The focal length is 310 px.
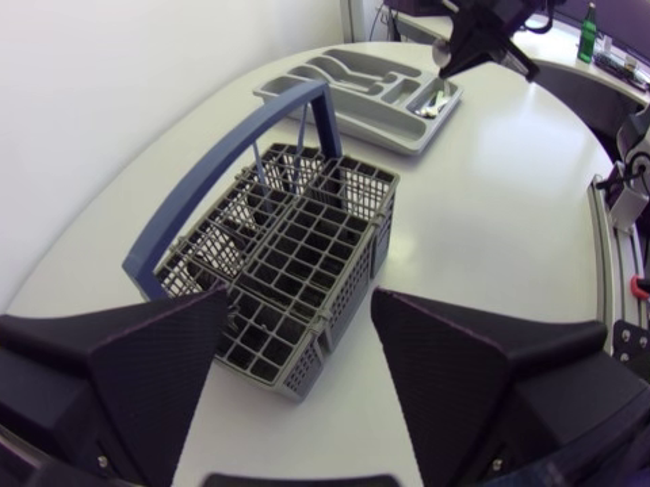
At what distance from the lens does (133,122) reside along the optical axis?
21.28 inches

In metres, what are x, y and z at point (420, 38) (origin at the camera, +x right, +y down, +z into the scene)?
(0.433, -0.868, 1.063)

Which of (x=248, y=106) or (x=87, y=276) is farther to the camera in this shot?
(x=248, y=106)

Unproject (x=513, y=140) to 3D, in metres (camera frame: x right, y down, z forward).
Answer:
(0.364, -0.187, 0.481)

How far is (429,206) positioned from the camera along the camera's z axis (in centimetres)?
40.7

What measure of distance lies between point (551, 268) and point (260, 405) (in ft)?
1.28

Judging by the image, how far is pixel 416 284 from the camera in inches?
13.48

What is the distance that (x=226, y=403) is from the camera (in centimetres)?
27.9

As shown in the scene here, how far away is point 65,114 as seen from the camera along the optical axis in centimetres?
38.6

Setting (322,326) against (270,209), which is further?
(270,209)

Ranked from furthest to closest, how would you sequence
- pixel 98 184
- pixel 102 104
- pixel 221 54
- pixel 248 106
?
pixel 221 54
pixel 248 106
pixel 98 184
pixel 102 104

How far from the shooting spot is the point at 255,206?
28.7 centimetres

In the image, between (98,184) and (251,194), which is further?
(98,184)

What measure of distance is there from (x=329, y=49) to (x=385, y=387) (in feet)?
2.41

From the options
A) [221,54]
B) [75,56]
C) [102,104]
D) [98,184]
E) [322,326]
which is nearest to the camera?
[322,326]

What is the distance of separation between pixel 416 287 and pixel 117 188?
0.57m

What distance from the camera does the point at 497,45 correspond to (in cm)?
24.5

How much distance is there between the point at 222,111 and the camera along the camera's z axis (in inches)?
24.78

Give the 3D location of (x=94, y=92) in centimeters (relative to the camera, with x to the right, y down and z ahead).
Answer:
(-45.3, -29.3, 42.4)

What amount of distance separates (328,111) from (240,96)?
52.5cm

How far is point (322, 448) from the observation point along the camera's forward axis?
248 mm

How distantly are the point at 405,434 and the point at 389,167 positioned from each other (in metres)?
0.37

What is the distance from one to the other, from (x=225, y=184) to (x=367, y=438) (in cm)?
41.5
